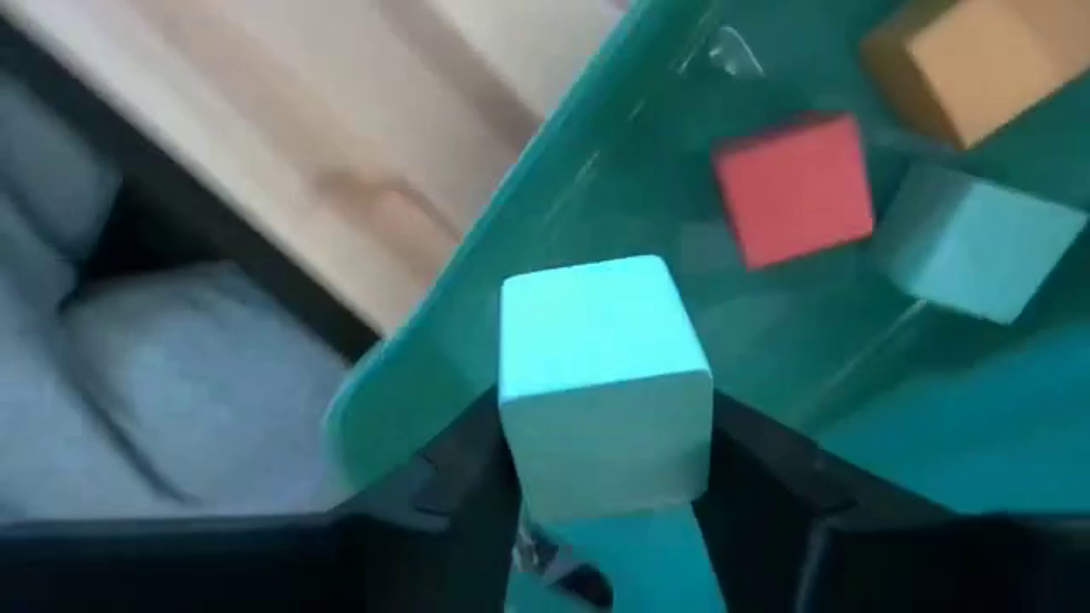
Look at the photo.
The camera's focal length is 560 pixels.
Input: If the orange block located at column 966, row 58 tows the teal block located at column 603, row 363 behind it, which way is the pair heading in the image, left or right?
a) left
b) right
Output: b
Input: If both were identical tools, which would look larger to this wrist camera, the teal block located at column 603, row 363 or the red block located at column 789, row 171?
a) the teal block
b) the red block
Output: a
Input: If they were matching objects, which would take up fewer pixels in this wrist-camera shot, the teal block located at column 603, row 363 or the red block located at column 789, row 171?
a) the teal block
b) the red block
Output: b
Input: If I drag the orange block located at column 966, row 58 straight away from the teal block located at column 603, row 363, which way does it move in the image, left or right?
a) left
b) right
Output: b
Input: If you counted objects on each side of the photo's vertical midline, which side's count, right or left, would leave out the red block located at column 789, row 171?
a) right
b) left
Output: b
